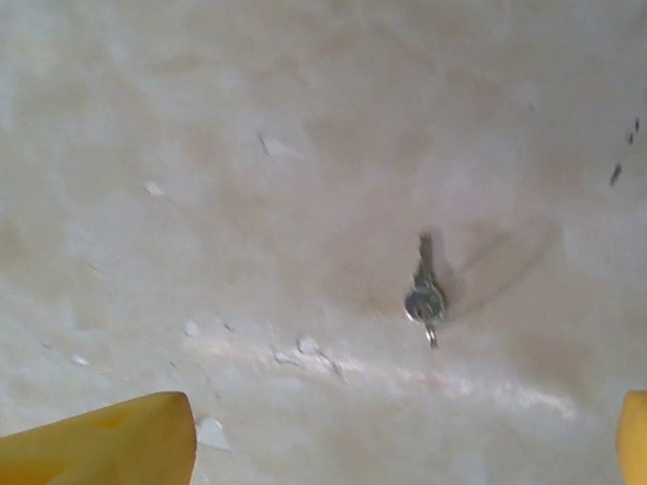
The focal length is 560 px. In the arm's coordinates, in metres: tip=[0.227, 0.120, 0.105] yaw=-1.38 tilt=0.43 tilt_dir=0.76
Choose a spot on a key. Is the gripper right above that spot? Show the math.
Key: at (424, 299)
Spot straight below the gripper: (473, 286)
Error right in the picture ≈ -0.017 m
Error up in the picture ≈ -0.006 m
Picture right, in the arm's axes = (cos(yaw), sin(yaw)) = (cos(-1.38), sin(-1.38)) = (0.190, -0.982)
Picture up, in the arm's axes = (-sin(yaw), cos(yaw)) = (0.982, 0.190)
Move = error right × picture right + error up × picture up = -0.017 × (0.190, -0.982) + (-0.006) × (0.982, 0.190) = (-0.009, 0.016) m
Goal = tip + move = (0.227, 0.120) + (-0.009, 0.016) = (0.218, 0.136) m
Length of the move = √((-0.009)² + 0.016²) = 0.018 m
Lined up (within 0.02 m)? 0.018 < 0.02, so yes
